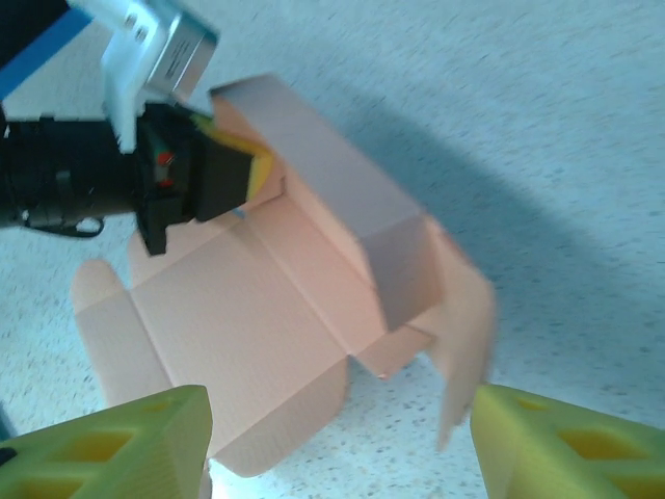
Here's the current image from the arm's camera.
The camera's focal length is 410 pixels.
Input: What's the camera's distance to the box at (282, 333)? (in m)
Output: 0.259 m.
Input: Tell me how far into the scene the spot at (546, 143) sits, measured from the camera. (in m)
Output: 0.336 m.
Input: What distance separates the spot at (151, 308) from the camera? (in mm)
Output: 283 mm.
